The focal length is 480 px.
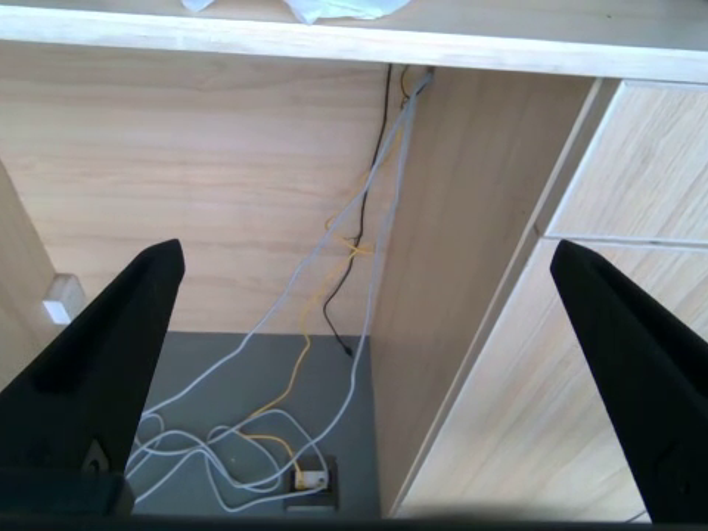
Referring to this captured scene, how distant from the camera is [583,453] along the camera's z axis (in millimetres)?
663

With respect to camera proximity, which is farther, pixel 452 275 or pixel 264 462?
pixel 264 462

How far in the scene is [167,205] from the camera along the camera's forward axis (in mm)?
1017

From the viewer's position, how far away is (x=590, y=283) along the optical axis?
11.6 centimetres

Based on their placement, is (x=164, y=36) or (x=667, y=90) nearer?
(x=164, y=36)

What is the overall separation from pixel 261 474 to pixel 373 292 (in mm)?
493

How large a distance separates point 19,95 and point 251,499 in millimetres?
913

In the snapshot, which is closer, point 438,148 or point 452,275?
point 452,275

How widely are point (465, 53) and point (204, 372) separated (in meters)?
1.148

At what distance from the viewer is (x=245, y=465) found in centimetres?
110.3

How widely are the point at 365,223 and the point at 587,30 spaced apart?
0.781 m

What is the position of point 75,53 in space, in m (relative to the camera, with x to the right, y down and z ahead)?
(-0.455, -0.348, 0.796)

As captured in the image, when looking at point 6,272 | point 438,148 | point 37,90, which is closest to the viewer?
point 438,148

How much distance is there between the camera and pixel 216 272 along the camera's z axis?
45.82 inches

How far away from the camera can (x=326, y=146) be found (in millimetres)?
925

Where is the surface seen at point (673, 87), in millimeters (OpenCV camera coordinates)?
(175, -97, 275)

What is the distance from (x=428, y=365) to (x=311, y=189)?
0.456 m

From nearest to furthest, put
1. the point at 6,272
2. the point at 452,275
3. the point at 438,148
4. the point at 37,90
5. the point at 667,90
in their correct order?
1. the point at 667,90
2. the point at 452,275
3. the point at 438,148
4. the point at 37,90
5. the point at 6,272

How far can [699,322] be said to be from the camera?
44.2 cm

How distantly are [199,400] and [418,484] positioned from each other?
24.81 inches

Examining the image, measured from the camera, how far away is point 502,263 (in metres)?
0.453

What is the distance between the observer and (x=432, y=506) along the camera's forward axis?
2.768ft

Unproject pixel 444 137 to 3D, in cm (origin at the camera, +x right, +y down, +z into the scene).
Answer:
(12.7, -17.4, 68.3)
